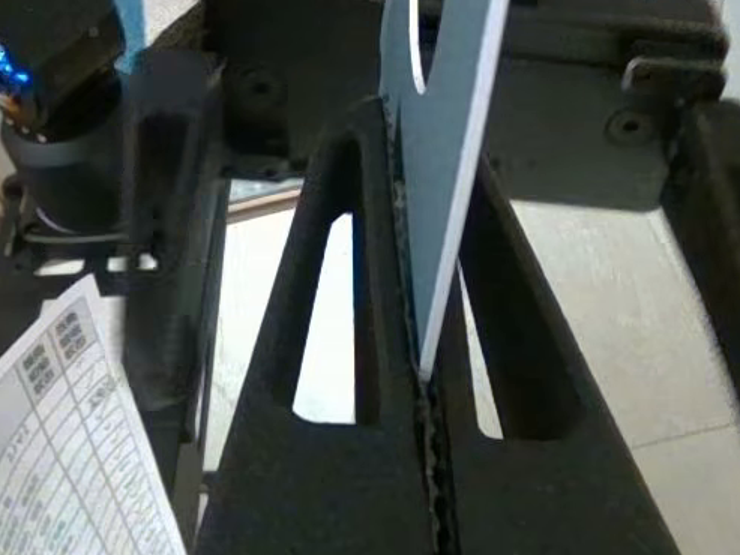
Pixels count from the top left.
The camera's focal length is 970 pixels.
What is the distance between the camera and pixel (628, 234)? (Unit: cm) roughly 121.7 centimetres
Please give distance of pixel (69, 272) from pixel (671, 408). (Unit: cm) roughly 71.4 centimetres
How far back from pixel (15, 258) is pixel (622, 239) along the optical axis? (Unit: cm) roughly 64.4 centimetres
